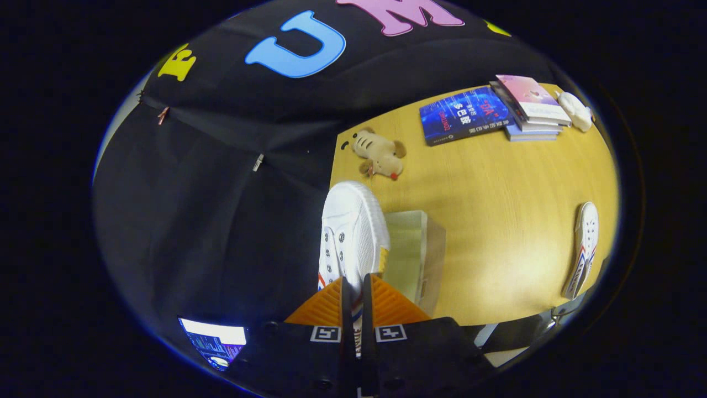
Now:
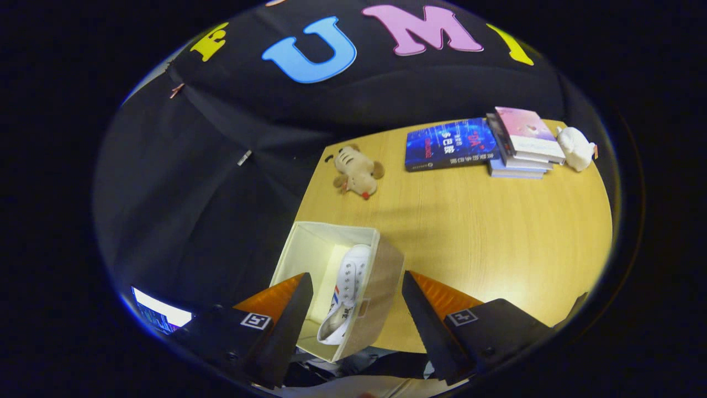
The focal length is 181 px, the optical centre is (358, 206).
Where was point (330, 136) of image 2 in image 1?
[339, 124]
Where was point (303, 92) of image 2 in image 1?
[300, 87]
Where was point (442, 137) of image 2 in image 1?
[455, 108]
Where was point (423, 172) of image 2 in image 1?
[445, 145]
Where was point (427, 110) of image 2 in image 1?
[430, 83]
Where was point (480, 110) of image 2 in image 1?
[481, 79]
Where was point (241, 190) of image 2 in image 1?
[264, 194]
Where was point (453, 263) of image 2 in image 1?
[492, 231]
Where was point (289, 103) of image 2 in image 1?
[288, 100]
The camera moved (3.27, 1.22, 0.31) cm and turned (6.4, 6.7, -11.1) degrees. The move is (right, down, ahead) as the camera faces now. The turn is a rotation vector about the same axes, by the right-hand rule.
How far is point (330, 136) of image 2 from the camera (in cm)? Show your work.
Same point in image 1: (339, 124)
Lens distortion: too large to triangulate
Estimated depth ≈ 83.5 cm
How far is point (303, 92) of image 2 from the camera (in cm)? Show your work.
Same point in image 1: (300, 87)
Lens distortion: too large to triangulate
Estimated depth ≈ 59.5 cm
